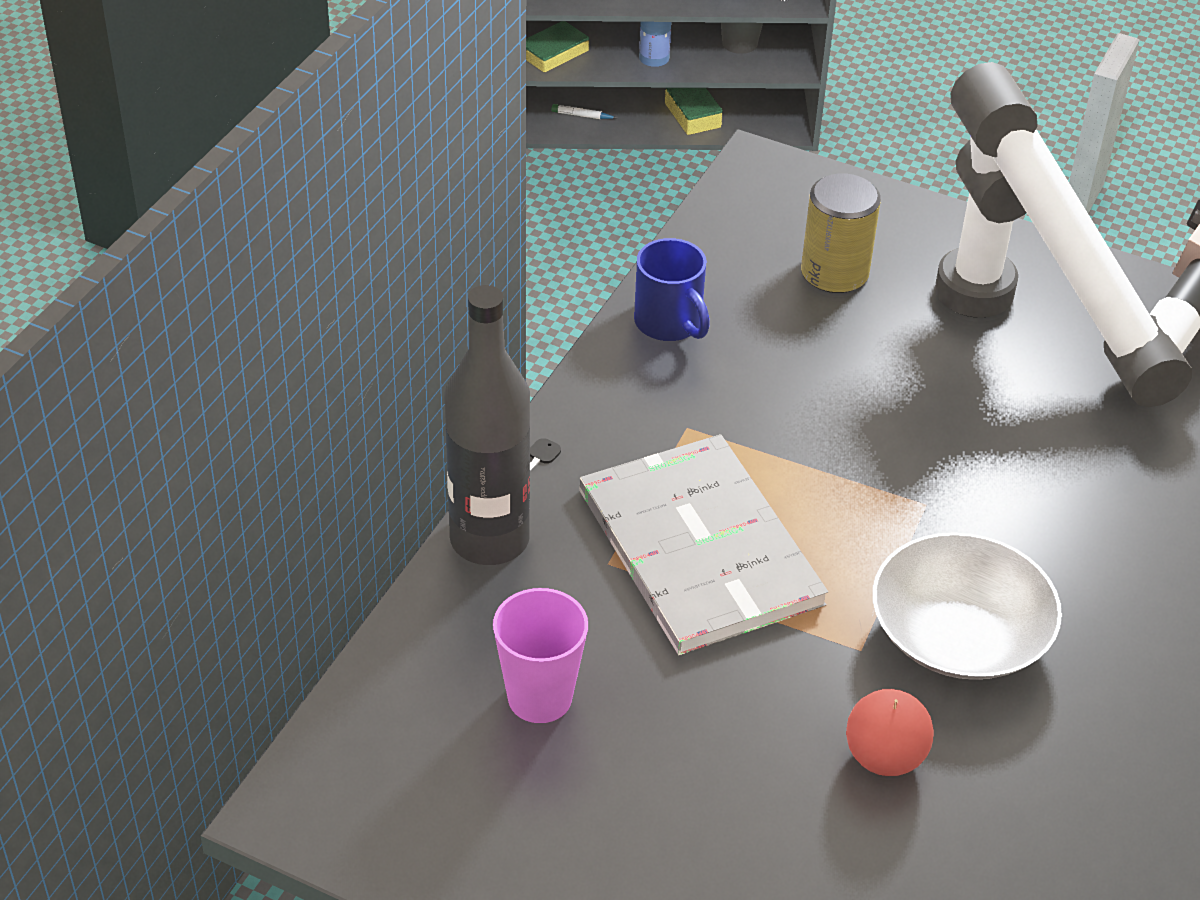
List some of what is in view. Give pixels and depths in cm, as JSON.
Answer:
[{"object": "can", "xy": [840, 232], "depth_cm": 220.8}, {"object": "bowl", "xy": [966, 605], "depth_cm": 196.3}]

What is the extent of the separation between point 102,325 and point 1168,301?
3.467 ft

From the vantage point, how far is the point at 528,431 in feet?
6.238

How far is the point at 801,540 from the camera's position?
202.0cm

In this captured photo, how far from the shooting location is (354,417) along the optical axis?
246.6 centimetres

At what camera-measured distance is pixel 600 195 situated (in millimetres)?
3588

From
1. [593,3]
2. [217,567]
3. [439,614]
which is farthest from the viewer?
[593,3]

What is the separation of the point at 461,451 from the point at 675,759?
0.331 meters

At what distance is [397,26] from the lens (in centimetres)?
222.8

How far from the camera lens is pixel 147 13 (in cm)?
319.1

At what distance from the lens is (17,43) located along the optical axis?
12.639ft

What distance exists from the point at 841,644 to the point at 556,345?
1461 millimetres

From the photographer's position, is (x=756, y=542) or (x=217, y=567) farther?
(x=217, y=567)

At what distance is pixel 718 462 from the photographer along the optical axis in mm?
2063

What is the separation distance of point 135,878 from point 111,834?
0.112 meters

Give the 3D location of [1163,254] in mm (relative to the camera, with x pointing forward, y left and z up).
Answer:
(3517, -934, 324)

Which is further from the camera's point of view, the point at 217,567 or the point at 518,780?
the point at 217,567

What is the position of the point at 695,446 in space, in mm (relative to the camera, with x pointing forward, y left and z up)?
(2077, -94, 3)
